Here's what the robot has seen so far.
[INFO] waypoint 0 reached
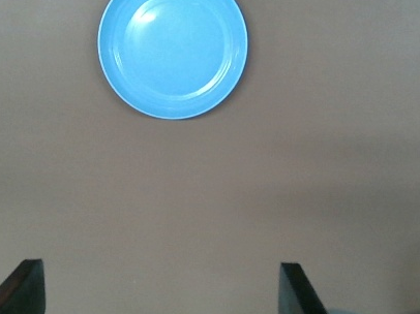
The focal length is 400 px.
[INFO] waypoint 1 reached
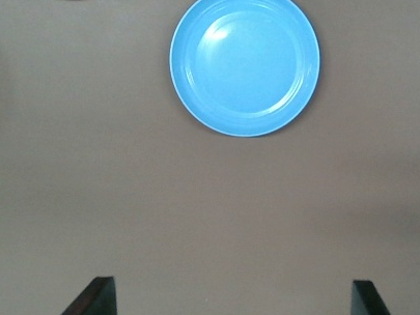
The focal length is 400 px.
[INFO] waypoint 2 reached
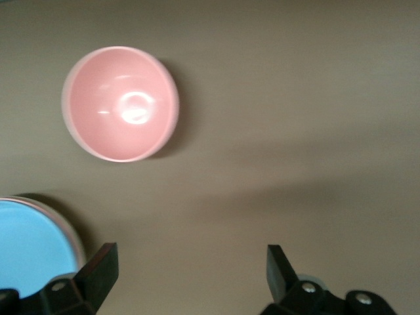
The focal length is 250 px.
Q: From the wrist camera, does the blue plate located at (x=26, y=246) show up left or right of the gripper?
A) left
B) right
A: A)
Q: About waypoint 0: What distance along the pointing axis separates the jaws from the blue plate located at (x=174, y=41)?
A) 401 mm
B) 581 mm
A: A)
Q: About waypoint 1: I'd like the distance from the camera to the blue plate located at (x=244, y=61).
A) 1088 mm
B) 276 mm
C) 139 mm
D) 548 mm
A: D)
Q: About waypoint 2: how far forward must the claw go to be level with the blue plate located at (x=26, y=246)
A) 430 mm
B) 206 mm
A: B)
